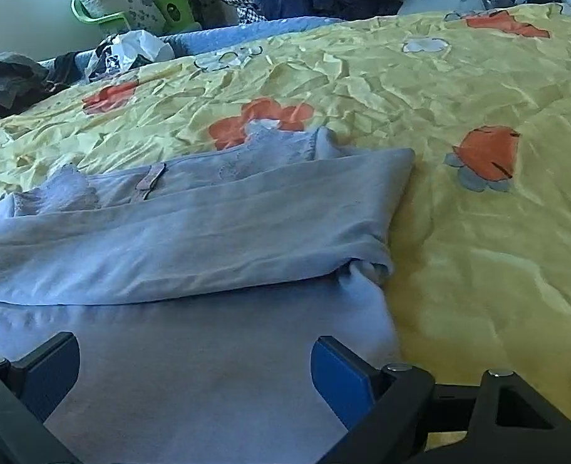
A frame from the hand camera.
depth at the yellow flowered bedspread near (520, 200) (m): 0.253
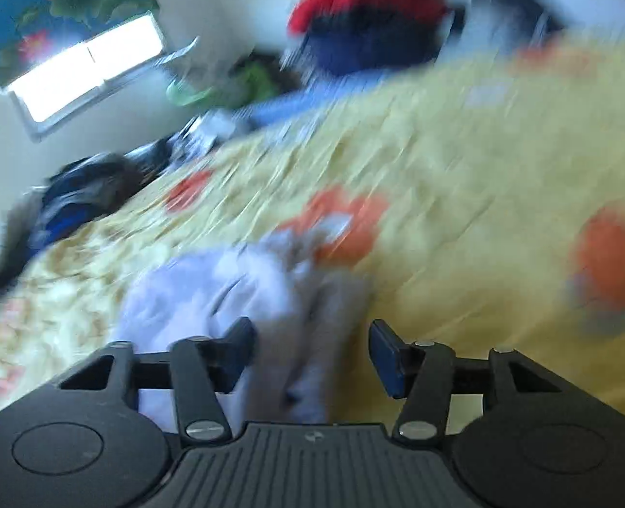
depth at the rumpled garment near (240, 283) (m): 0.194
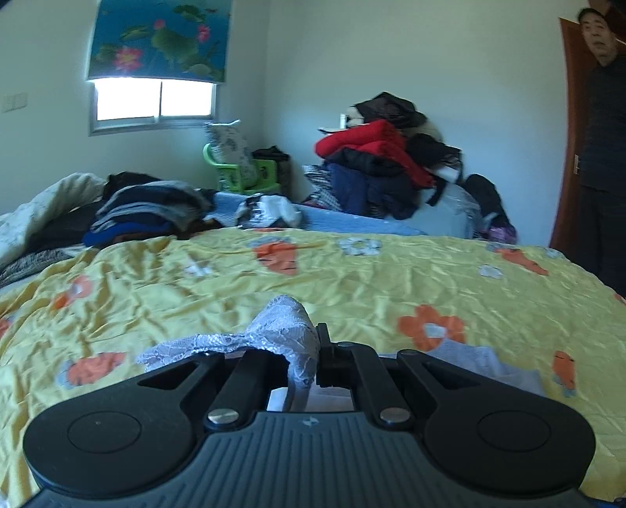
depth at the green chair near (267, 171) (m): 2.300
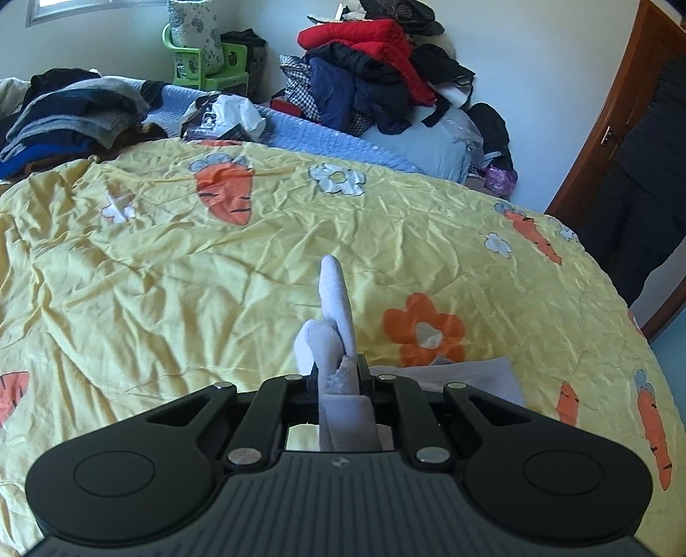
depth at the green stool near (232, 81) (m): 1.533
